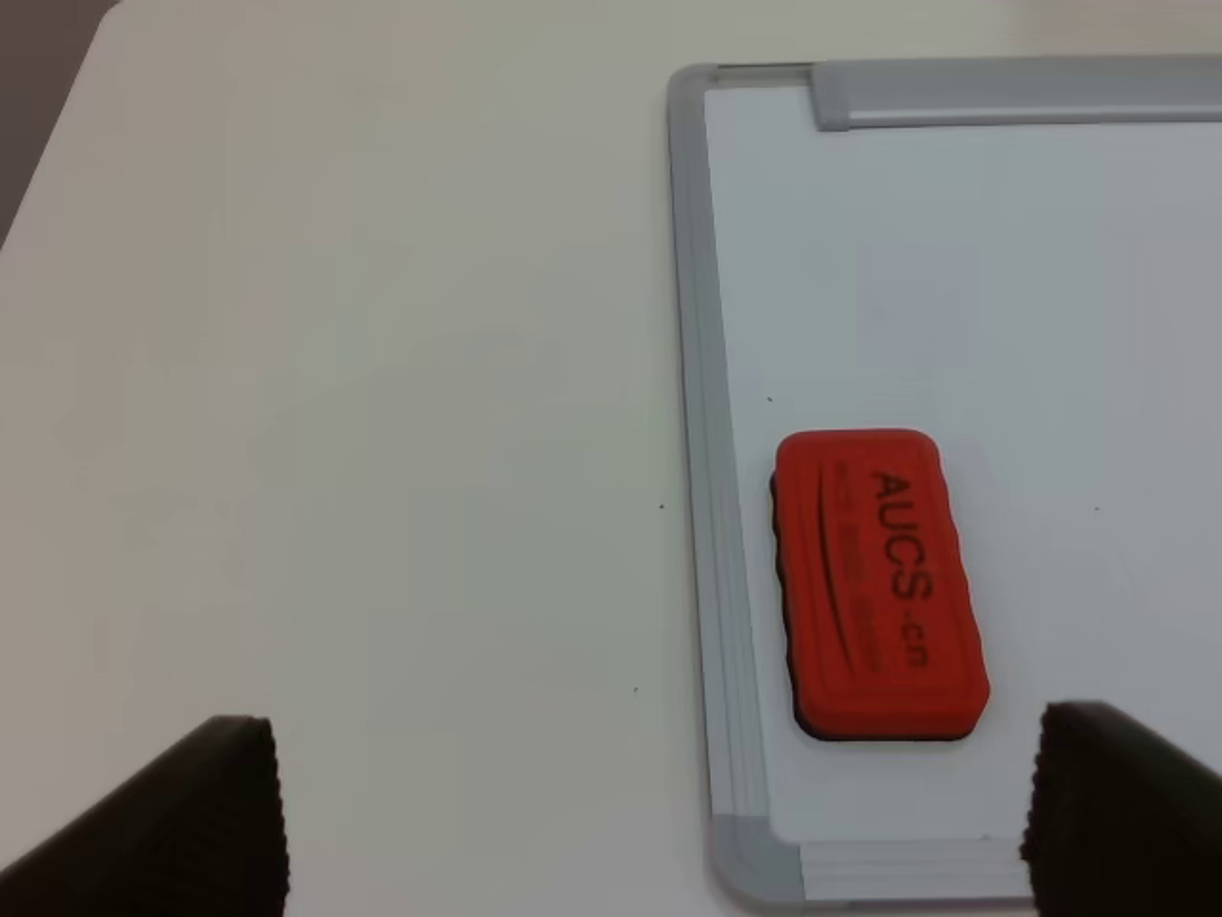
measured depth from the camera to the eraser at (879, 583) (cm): 35.8
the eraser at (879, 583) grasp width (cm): 5.6
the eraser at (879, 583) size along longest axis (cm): 10.5
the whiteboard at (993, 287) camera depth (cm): 47.5
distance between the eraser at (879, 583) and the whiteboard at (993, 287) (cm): 17.6
